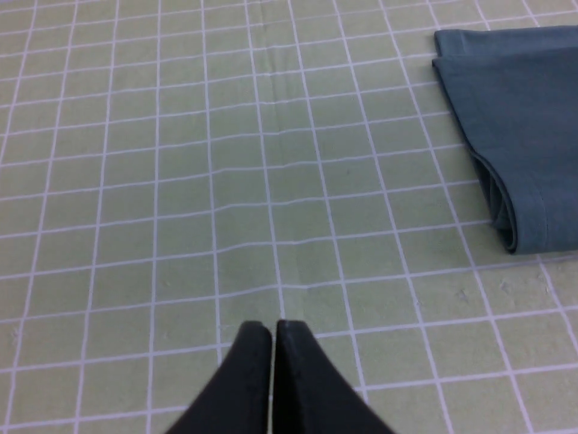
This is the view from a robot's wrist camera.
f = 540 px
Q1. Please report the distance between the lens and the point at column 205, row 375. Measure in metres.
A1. 0.370 metres

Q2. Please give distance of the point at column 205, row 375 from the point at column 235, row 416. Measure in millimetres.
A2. 308 millimetres

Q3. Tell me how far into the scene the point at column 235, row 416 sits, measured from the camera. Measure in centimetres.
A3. 7.8 centimetres

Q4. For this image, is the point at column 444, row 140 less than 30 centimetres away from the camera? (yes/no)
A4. no

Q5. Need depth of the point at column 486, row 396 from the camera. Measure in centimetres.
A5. 35.7 centimetres

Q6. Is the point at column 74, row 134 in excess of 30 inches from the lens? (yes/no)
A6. no

